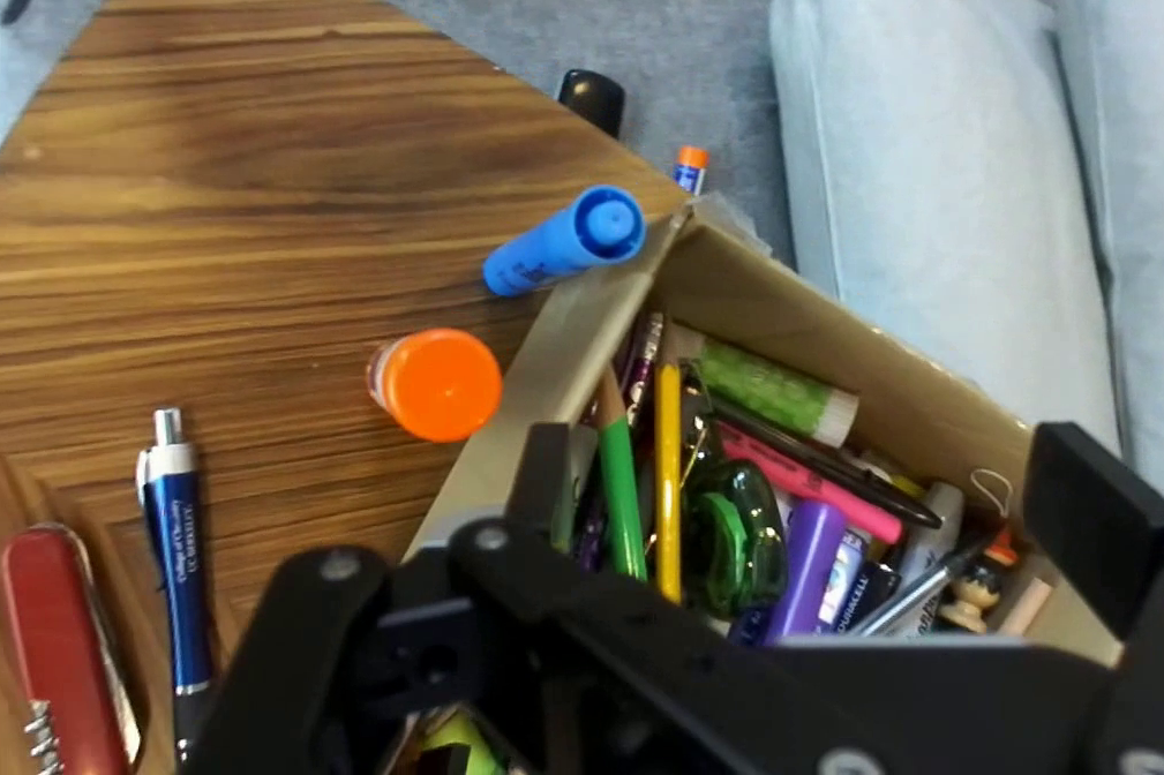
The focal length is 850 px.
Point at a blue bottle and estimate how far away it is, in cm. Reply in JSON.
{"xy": [562, 246], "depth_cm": 20.9}
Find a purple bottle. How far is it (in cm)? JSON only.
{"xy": [809, 562], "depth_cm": 27.1}
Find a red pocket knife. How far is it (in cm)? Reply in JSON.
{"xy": [65, 648], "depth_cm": 25.1}
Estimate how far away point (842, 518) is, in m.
0.279
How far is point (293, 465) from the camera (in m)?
0.281
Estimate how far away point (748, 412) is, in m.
0.285
